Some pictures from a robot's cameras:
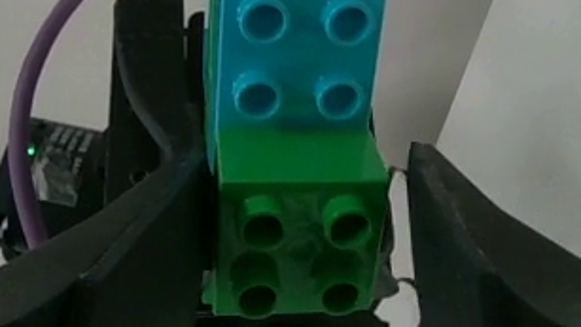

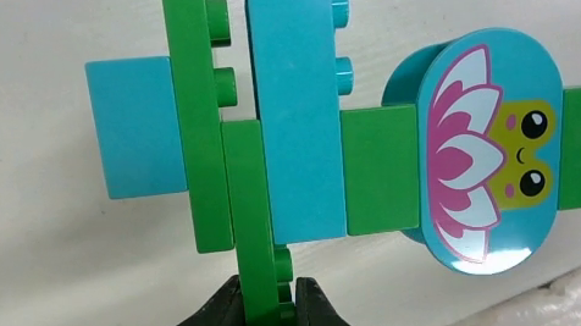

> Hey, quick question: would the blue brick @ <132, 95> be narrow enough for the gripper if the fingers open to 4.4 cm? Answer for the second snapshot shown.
Yes
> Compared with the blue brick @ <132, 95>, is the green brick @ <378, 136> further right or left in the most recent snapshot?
Right
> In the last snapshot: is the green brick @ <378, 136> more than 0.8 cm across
Yes
